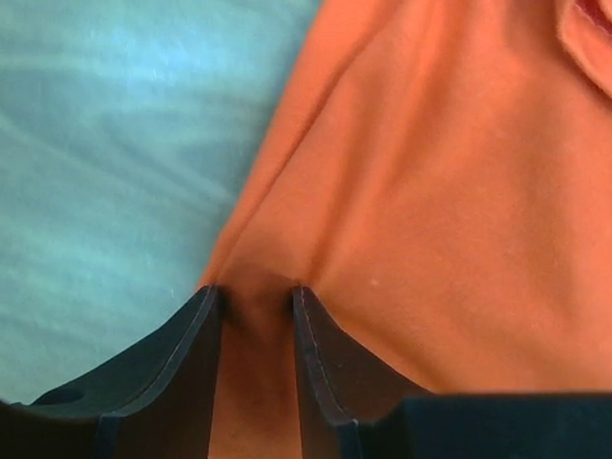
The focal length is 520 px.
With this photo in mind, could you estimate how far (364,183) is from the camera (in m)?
0.145

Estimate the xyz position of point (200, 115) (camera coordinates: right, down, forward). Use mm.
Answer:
(-30, -32, 143)

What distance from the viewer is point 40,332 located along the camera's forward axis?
0.503 feet

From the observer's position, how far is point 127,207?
0.482ft

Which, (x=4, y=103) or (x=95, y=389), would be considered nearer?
(x=95, y=389)

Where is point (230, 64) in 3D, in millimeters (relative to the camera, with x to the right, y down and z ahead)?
(-21, -45, 141)

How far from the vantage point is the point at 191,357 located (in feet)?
0.319

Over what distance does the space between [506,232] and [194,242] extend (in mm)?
89

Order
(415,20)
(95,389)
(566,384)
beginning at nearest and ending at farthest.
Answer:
1. (95,389)
2. (415,20)
3. (566,384)

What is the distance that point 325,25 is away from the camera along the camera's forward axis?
13.7cm

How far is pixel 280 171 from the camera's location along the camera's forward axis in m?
0.144

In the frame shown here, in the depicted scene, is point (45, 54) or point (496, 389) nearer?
point (45, 54)

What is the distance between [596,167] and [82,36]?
0.476 feet

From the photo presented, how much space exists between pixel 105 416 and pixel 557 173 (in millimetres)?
133

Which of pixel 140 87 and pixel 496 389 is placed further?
pixel 496 389

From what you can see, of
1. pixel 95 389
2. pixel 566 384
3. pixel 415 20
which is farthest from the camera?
pixel 566 384

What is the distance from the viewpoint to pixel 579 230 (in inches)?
5.83

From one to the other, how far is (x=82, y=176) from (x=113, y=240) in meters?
0.020

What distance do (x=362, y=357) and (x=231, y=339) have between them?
2.79 inches

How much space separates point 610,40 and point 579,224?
49mm

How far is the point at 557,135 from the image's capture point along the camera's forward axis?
144 millimetres

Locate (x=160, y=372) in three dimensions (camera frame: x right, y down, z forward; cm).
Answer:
(-2.4, 2.4, 8.4)

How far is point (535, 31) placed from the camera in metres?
0.140
